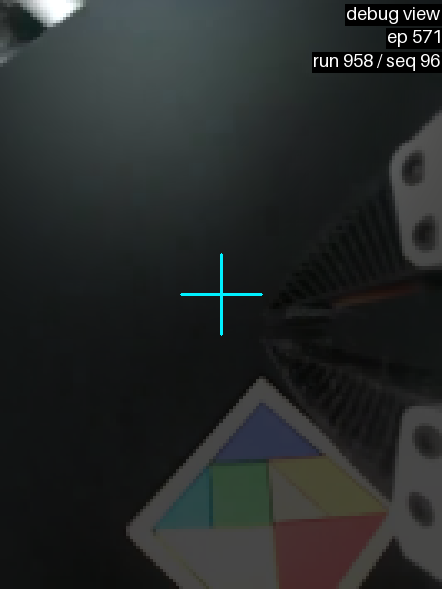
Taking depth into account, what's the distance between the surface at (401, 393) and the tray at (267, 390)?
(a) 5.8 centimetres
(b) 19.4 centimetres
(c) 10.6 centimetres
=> (b)
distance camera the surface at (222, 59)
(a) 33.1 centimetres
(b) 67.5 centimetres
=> (a)
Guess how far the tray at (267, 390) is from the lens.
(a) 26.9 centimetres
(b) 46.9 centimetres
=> (a)
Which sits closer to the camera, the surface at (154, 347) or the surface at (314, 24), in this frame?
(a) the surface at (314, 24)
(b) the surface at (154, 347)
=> (b)
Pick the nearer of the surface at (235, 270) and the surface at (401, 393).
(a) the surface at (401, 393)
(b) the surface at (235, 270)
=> (a)
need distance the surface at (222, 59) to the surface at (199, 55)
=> 1.8 centimetres.
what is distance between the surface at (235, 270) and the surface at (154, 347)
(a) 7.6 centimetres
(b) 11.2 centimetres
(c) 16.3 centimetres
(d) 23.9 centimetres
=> (a)
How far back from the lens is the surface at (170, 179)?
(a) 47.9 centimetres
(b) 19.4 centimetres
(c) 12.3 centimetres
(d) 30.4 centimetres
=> (d)
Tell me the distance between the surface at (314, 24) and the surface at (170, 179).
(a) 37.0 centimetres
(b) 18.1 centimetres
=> (b)
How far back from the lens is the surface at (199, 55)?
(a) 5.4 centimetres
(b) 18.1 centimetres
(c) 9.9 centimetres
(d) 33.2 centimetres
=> (d)
